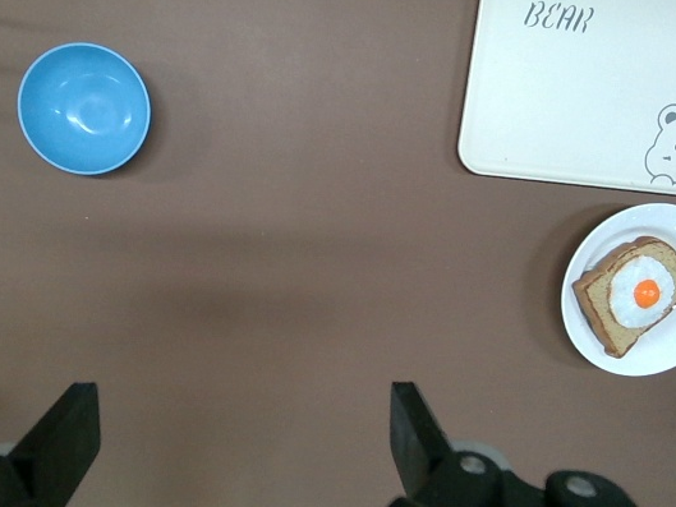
Looking at the blue bowl near (84, 110), how wide is it? Roughly is fine.
Answer:
about 13 centimeters
How far is the blue bowl near (84, 110) from me, looking through this camera? Roughly is fine.
Answer:
about 55 centimeters
Distance, the plate near (658, 350) to the blue bowl near (84, 110)? Roughly is fine.
Answer:
about 77 centimeters
distance from camera to the fried egg near (640, 295)? Roughly is fine.
Answer:
about 60 centimeters
